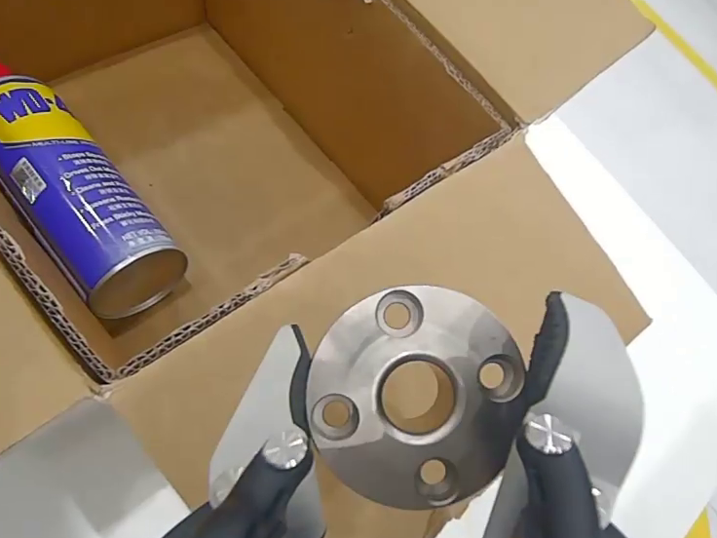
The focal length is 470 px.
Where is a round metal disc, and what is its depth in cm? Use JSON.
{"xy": [395, 462], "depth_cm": 10.8}
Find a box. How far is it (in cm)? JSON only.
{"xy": [317, 44], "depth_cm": 32.2}
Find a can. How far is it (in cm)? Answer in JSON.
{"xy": [65, 187], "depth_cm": 26.7}
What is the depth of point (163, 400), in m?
0.166
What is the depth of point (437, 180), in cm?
22.6
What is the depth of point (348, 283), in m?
0.196
